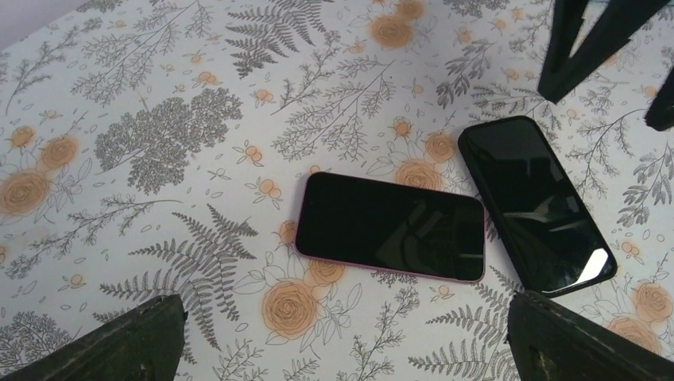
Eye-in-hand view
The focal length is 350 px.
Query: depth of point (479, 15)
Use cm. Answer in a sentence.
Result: In this image, the depth of point (479, 15) is roughly 38 centimetres.
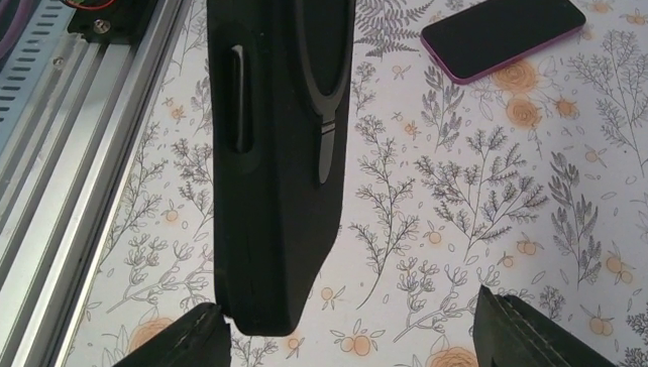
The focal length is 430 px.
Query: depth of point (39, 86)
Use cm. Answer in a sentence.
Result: In this image, the depth of point (39, 86) is roughly 40 centimetres.
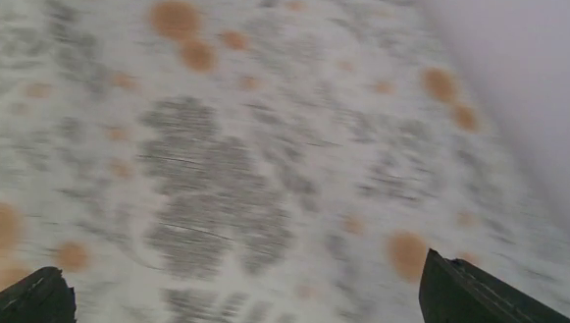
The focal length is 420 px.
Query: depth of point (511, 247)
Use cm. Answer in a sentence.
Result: In this image, the depth of point (511, 247) is roughly 39 centimetres.
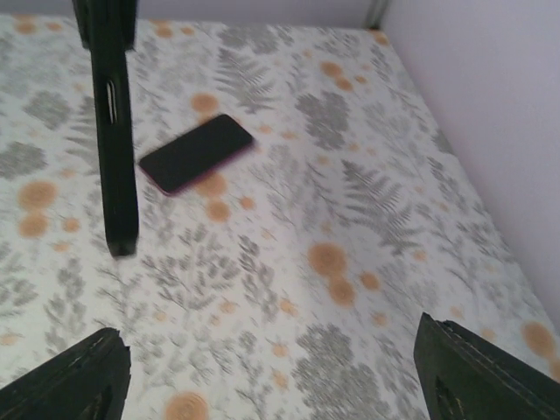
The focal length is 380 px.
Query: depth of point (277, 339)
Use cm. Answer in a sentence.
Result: In this image, the depth of point (277, 339) is roughly 39 centimetres.
